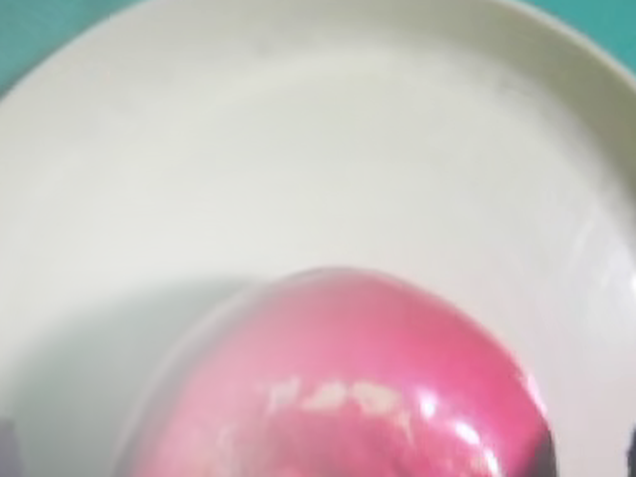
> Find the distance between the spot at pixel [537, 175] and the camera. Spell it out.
nineteen centimetres
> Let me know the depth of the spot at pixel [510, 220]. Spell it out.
nineteen centimetres
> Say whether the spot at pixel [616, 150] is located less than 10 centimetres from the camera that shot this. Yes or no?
no
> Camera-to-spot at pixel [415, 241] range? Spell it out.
nineteen centimetres
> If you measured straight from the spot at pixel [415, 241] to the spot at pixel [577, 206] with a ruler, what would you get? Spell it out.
four centimetres
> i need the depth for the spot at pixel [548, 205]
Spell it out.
nineteen centimetres
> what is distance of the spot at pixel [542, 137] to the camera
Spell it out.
nineteen centimetres
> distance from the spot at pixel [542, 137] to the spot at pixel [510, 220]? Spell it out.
two centimetres
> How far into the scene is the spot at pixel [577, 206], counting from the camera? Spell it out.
nineteen centimetres
